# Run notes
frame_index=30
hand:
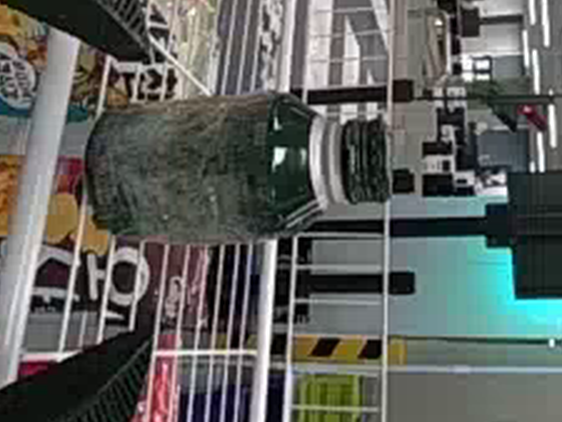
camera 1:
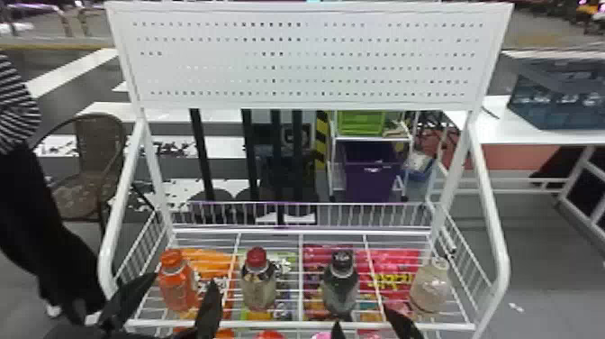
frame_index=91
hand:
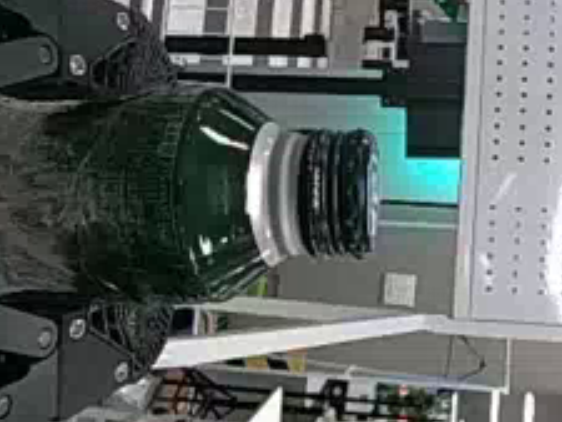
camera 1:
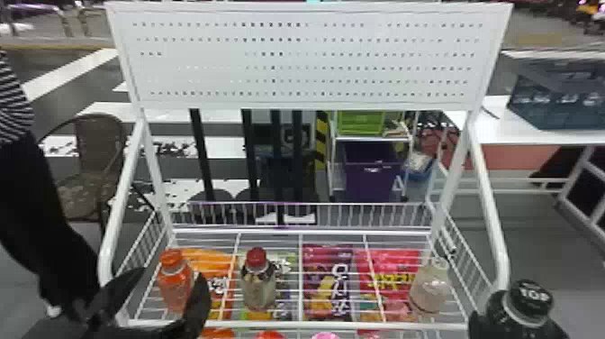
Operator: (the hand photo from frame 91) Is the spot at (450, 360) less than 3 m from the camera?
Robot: yes
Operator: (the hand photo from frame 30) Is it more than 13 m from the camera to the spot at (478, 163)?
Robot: no
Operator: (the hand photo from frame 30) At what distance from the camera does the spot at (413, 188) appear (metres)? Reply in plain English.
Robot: It's about 1.65 m away.
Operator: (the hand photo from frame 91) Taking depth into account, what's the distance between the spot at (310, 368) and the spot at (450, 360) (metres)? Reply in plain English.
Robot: Looks like 0.56 m.
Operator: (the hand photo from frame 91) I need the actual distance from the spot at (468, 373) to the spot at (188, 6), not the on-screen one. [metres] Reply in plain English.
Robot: Around 1.85 m.
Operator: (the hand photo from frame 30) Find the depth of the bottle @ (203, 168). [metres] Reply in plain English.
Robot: Looks like 0.23 m.
